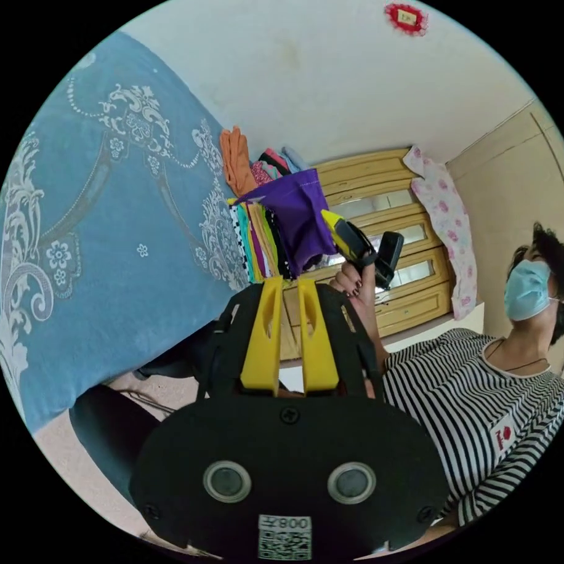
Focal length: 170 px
**Question:** How far away from the viewer does point (295, 382) sit, in centimetres? Digits only.
**Answer:** 168.8

**Question:** Checking: how far is point (238, 271) from point (242, 145), in centimetres? Digits only.
**Answer:** 77.6

**Question:** camera to point (242, 145) distance pls
(Unit: centimetres) Digits only.
**Answer:** 80.3

**Question:** Point (238, 271) and point (186, 197): which is further from the camera?
**Answer:** point (238, 271)

**Question:** Tell me the distance from the camera to point (314, 354). (Unit: centimetres) Digits only.
**Answer:** 7.2

**Question:** How far does point (150, 291) lie from the point of view of this shot, in centimetres? Digits only.
**Answer:** 25.5

**Question:** Find the distance between point (430, 278) and the camera. (Unit: centimetres) Digits only.
**Answer:** 145.4

**Question:** what is distance between point (186, 197) and point (314, 354)
(Unit: centimetres) Digits only.
**Answer:** 53.6

